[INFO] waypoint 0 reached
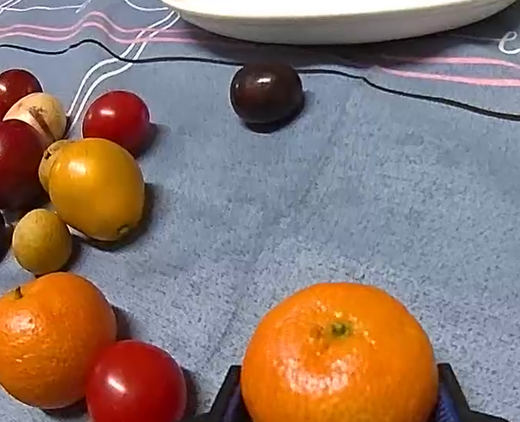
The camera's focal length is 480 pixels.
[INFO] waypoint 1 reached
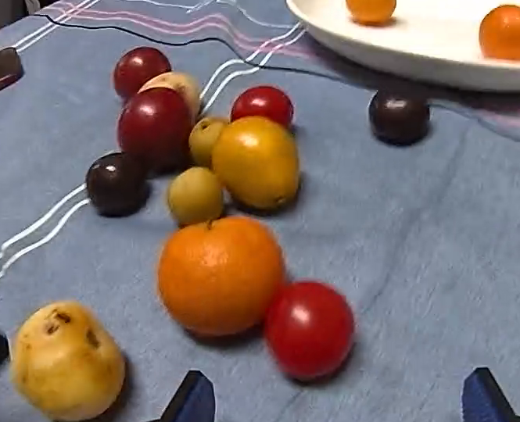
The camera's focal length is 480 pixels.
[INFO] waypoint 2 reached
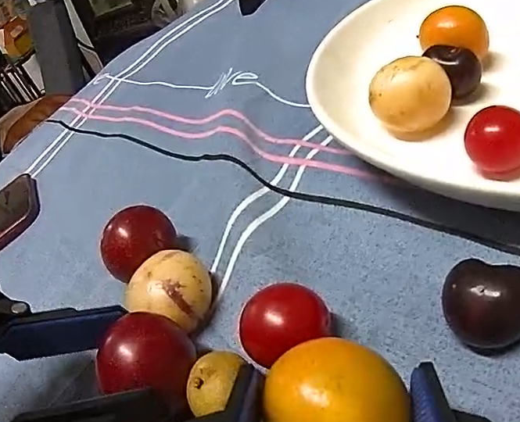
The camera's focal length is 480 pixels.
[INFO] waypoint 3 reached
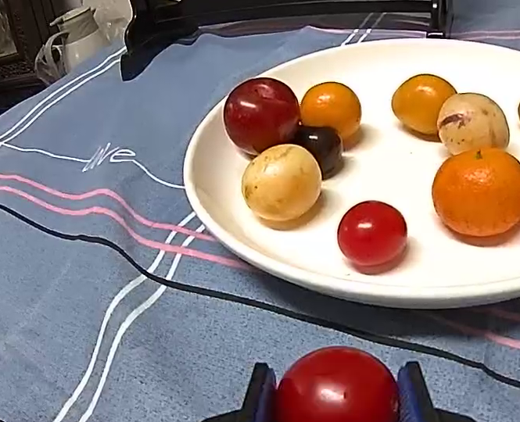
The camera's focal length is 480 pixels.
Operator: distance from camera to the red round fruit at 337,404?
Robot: 0.103 meters.
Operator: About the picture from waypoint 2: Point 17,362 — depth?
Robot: 0.240 meters.
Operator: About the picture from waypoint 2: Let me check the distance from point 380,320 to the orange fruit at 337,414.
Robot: 0.073 meters.
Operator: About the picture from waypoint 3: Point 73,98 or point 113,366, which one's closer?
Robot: Point 113,366.
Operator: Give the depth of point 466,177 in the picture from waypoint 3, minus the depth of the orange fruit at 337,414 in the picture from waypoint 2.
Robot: 0.091 meters.
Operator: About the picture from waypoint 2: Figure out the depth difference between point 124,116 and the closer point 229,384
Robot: 0.261 meters.
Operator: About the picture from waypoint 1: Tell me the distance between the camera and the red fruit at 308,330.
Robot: 0.139 meters.
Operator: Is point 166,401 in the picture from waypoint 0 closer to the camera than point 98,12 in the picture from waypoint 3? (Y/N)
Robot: Y.
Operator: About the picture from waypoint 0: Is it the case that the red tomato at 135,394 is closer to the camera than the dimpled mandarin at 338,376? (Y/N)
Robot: N.
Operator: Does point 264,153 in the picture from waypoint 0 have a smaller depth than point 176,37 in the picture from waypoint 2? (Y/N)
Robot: Y.
